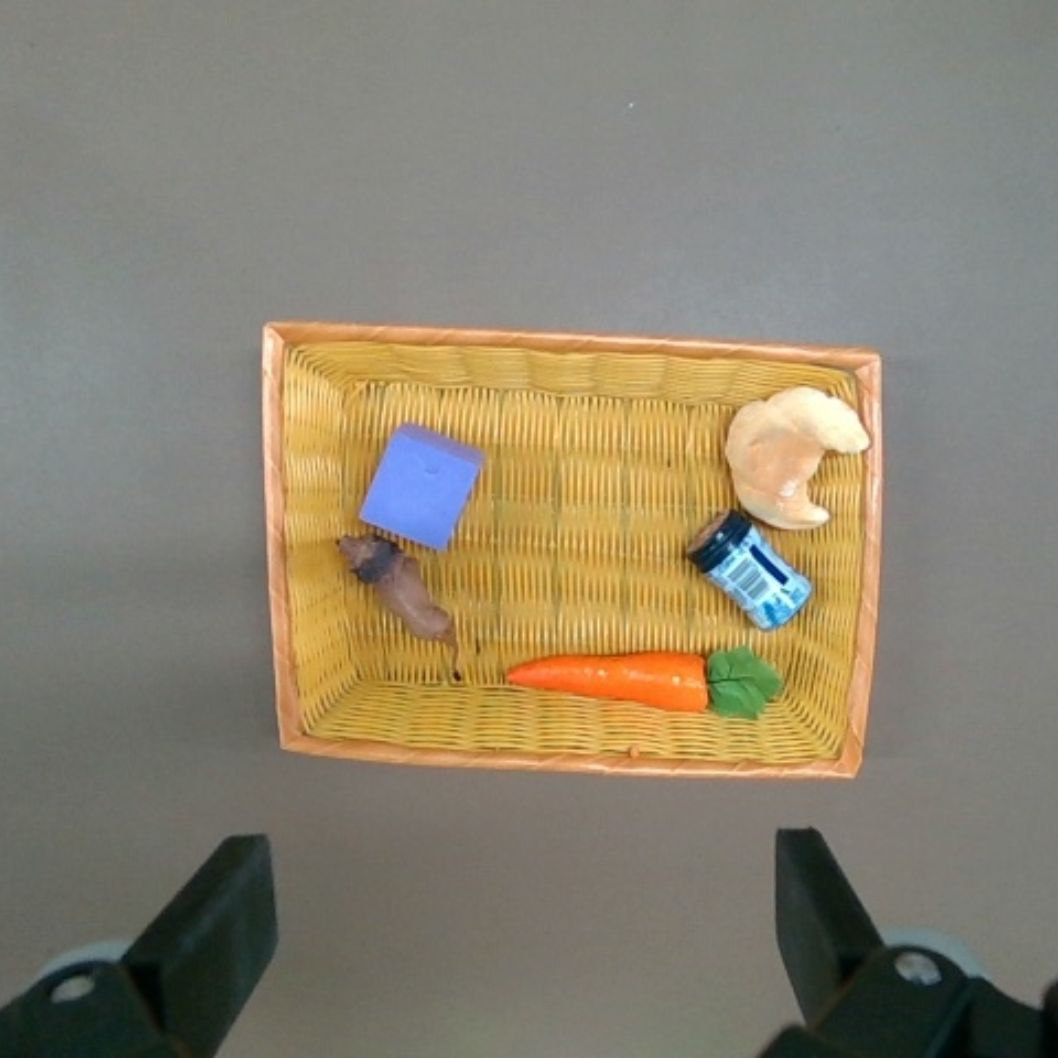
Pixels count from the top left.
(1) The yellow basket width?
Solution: Around 394 mm, I'd say.
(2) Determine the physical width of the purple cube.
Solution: It's about 58 mm across.
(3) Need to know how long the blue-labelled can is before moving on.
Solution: Roughly 85 mm at its longest.
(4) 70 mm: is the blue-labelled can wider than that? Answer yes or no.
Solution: no
